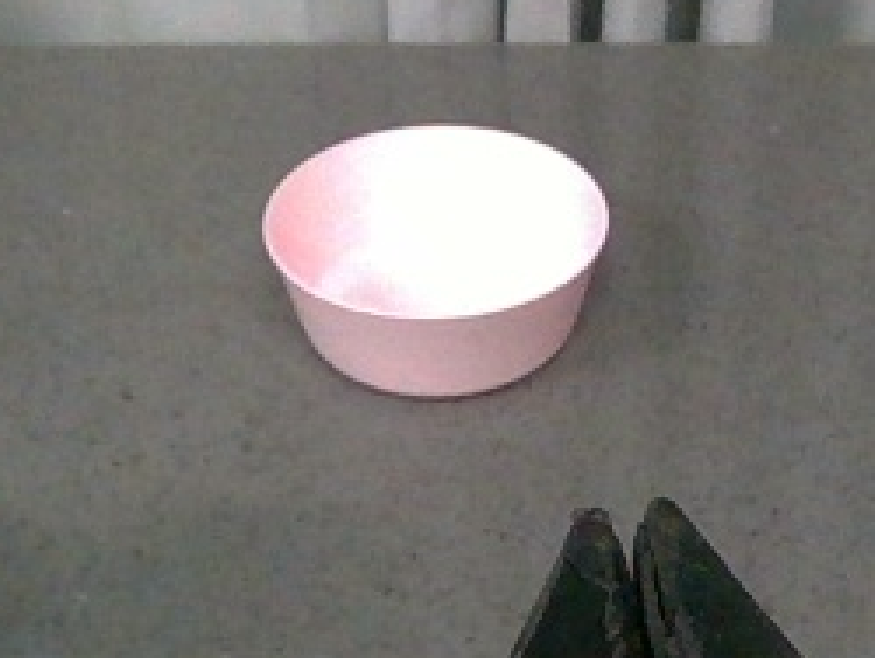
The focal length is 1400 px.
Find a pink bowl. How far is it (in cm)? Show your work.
Location: (435, 250)
Edges: (274, 260), (593, 260)
Size in pixels = 593 - 274 = 319 px
True size ≈ 11.2 cm
Distance from the camera = focal length · true size / size in pixels = 1400 · 11.2 / 319 = 49.2 cm
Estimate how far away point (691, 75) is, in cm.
68.7
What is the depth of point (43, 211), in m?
0.578
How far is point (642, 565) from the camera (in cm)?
9.1
